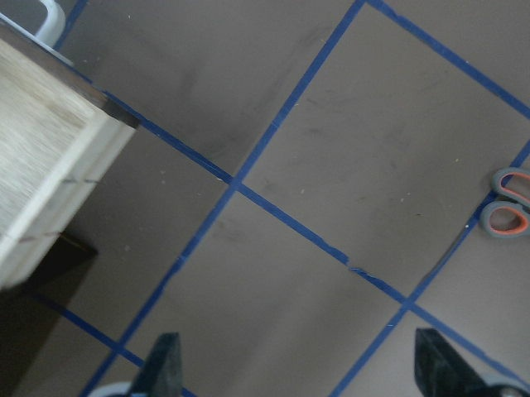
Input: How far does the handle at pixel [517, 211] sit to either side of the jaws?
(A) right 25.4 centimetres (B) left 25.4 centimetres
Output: A
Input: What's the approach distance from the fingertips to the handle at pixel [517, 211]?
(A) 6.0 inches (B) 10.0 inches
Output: B
